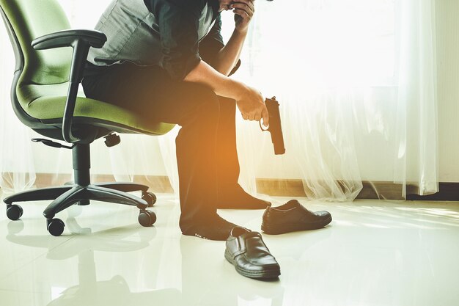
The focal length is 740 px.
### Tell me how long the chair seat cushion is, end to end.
Approximately 0.56 metres

